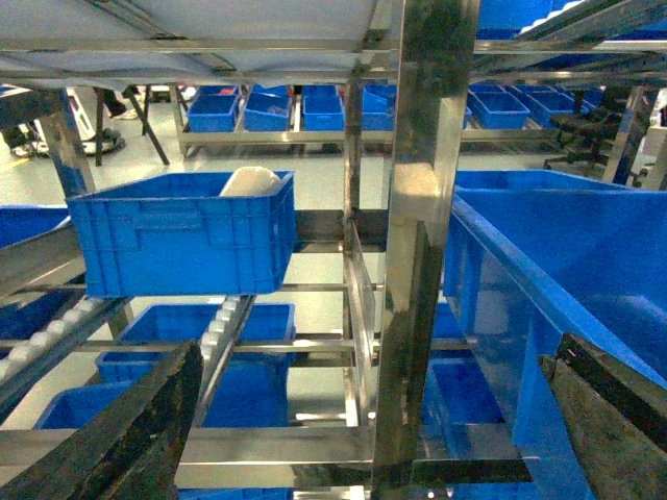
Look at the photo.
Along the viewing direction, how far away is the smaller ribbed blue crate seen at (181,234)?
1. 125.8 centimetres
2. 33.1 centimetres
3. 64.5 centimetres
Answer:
3. 64.5 centimetres
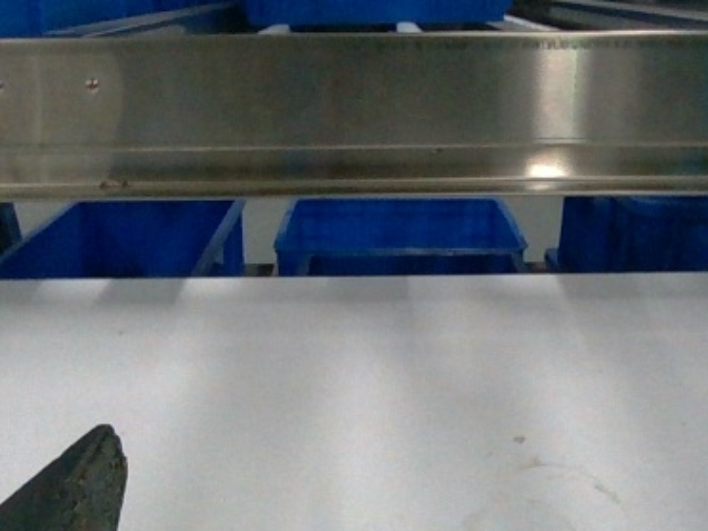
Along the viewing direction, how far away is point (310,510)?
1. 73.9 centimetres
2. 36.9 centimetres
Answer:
2. 36.9 centimetres
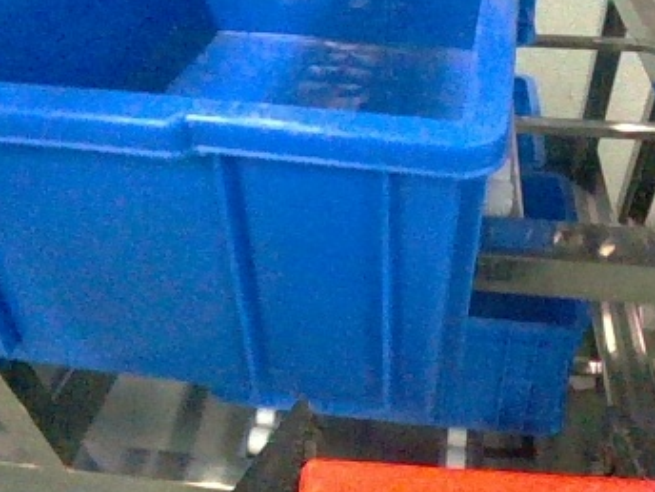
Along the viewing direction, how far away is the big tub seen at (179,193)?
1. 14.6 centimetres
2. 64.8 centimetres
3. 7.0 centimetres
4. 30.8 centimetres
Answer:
4. 30.8 centimetres
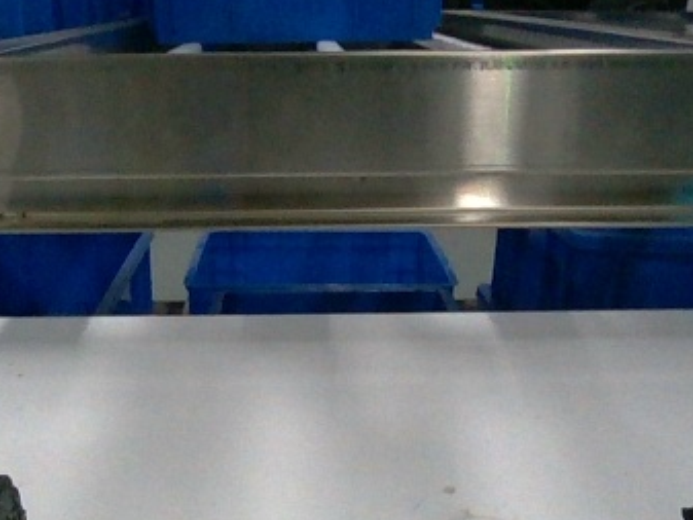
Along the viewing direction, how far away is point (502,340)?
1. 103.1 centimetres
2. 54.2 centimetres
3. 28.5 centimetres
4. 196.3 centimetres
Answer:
2. 54.2 centimetres
